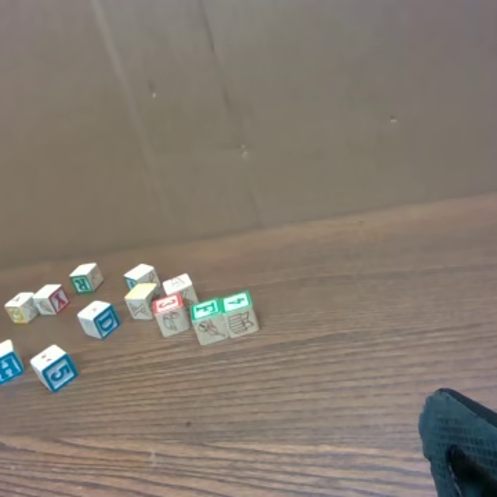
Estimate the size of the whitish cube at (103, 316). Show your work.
Real size ≈ 4.0 cm
Endpoints: (83, 327), (115, 311)
Size in the image = √((115 − 83)² + (327 − 311)²) = 36 px
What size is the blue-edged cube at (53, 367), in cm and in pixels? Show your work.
Real size ≈ 4.2 cm
Endpoints: (43, 351), (66, 385)
Size in the image = √((66 − 43)² + (385 − 351)²) = 41 px
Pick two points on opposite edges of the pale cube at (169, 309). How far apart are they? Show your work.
Real size ≈ 3.7 cm
Endpoints: (165, 298), (178, 331)
Size in the image = √((178 − 165)² + (331 − 298)²) = 35 px
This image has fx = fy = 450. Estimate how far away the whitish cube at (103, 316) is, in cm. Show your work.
Distance from the camera = focal length × real size ÷ size in the image = 450 × 4.0 ÷ 36 = 50.0 cm
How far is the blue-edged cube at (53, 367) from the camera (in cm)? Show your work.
Distance from the camera = focal length × real size ÷ size in the image = 450 × 4.2 ÷ 41 = 46.1 cm
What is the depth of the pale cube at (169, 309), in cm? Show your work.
Distance from the camera = focal length × real size ÷ size in the image = 450 × 3.7 ÷ 35 = 47.6 cm
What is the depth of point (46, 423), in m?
0.407
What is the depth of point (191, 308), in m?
0.446
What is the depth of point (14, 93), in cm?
67.7
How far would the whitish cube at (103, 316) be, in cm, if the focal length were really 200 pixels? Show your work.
Distance from the camera = focal length × real size ÷ size in the image = 200 × 4.0 ÷ 36 = 22.2 cm
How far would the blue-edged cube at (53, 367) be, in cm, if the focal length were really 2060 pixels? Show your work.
Distance from the camera = focal length × real size ÷ size in the image = 2060 × 4.2 ÷ 41 = 211.0 cm
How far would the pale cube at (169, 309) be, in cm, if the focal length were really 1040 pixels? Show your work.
Distance from the camera = focal length × real size ÷ size in the image = 1040 × 3.7 ÷ 35 = 109.9 cm
